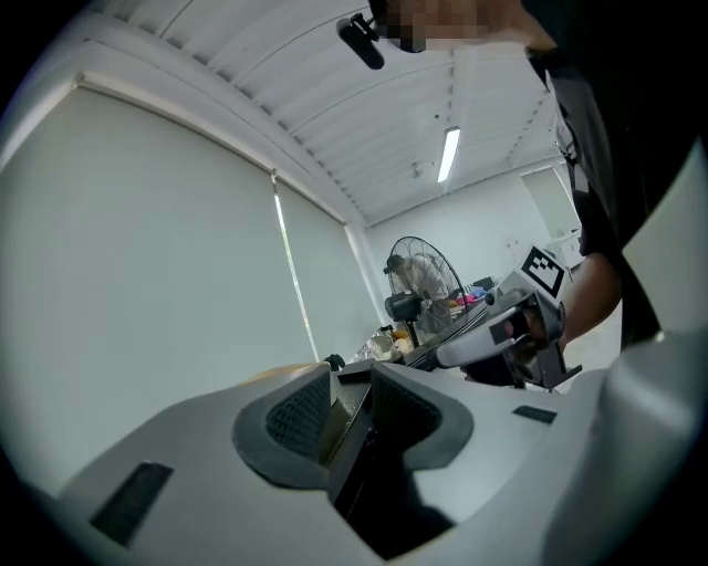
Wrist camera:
> Depth to pixel column 430, row 229, please.
1) 6 feet
2) 10 feet
3) 18 feet
4) 32 feet
2) 10 feet
> how about pixel column 409, row 203, is it farther than 18 feet from the camera
1) Yes
2) No
2) No
> Which would the camera see as farther away: pixel column 292, row 328 or pixel column 371, row 241?
1) pixel column 371, row 241
2) pixel column 292, row 328
1) pixel column 371, row 241
> How far does the camera sit from pixel column 448, row 247?
1) 18 feet
2) 10 feet
2) 10 feet
> How far is pixel column 356, row 174 from where the picture was taken?
1) 5 feet
2) 10 feet
3) 14 feet
4) 7 feet
4) 7 feet
